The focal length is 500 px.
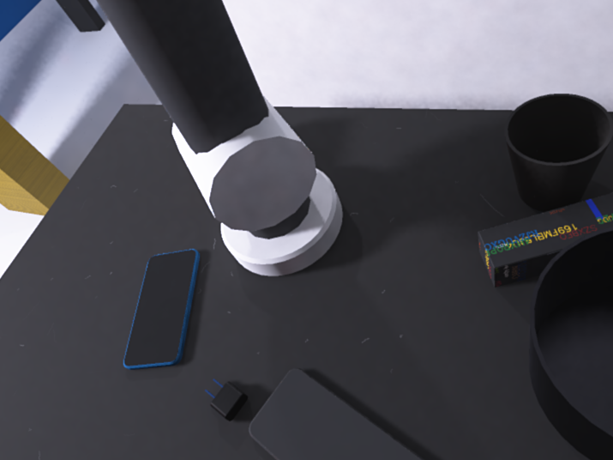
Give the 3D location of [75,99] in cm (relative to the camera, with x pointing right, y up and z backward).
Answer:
(-120.3, 67.6, -260.4)

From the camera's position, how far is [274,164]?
1.509 feet

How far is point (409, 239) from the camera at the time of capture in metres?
0.548

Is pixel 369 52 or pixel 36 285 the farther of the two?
pixel 369 52

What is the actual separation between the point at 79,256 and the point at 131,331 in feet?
0.586

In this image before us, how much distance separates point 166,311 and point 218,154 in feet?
0.763

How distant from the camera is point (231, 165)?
17.22 inches

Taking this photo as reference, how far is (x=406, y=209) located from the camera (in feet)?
1.872

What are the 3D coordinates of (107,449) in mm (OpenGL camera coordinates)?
(-205, -225, -521)

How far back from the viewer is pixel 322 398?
1.547 feet

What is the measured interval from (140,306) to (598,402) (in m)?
0.480

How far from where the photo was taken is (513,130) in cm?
49.1

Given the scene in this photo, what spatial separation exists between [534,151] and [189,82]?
362mm

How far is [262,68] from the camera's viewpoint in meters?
1.004

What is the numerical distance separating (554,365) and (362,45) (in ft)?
2.081

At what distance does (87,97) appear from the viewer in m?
2.580

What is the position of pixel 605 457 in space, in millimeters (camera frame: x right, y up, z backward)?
(213, -162, -357)

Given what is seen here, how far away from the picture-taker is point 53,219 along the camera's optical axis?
30.03 inches

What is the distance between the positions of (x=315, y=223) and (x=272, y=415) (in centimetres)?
20.3
